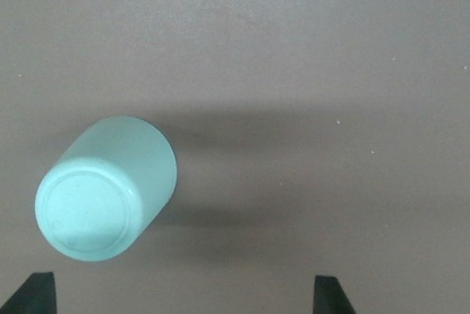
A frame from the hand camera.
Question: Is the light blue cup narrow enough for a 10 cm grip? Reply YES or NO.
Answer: YES.

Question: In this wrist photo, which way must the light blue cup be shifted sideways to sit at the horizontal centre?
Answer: right

